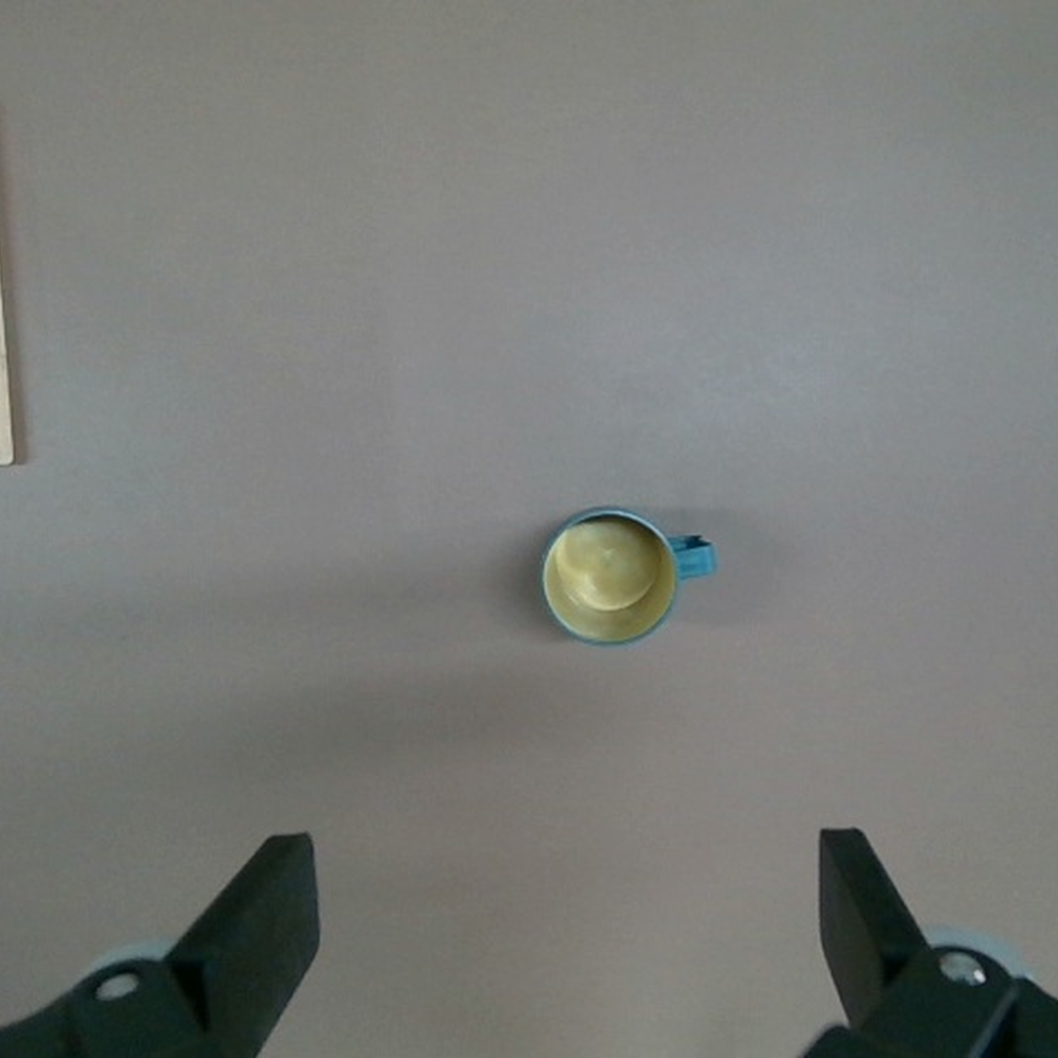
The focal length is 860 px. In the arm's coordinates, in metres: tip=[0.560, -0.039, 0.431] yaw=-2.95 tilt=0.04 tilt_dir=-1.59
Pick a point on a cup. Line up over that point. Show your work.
Cup: pixel (611, 571)
Where the gripper would land: (598, 570)
Gap right in the picture ≈ 0.009 m
Gap up in the picture ≈ -0.001 m
Picture right, in the arm's axes = (cos(yaw), sin(yaw)) = (cos(-2.95), sin(-2.95)) = (-0.982, -0.190)
Picture up, in the arm's axes = (-sin(yaw), cos(yaw)) = (0.190, -0.982)
Move = gap right · picture right + gap up · picture up = 0.009 · (-0.982, -0.190) + (-0.001) · (0.190, -0.982) = (-0.009, -0.001) m
Goal = tip + move = (0.560, -0.039) + (-0.009, -0.001) = (0.551, -0.040) m
Distance to move = √((-0.009)² + (-0.001)²) = 0.009 m
Lined up to begin with (within 0.02 m)? 0.009 < 0.02, so yes
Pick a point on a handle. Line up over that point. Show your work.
Handle: pixel (695, 556)
Where the gripper would land: (598, 570)
Gap right in the picture ≈ 0.064 m
Gap up in the picture ≈ 0.013 m
Picture right, in the arm's axes = (cos(yaw), sin(yaw)) = (cos(-2.95), sin(-2.95)) = (-0.982, -0.190)
Picture up, in the arm's axes = (-sin(yaw), cos(yaw)) = (0.190, -0.982)
Move = gap right · picture right + gap up · picture up = 0.064 · (-0.982, -0.190) + 0.013 · (0.190, -0.982) = (-0.060, -0.025) m
Goal = tip + move = (0.560, -0.039) + (-0.060, -0.025) = (0.500, -0.064) m
Distance to move = √((-0.060)² + (-0.025)²) = 0.065 m
Lined up to begin with (within 0.02 m)? 0.065 ≥ 0.02, so no
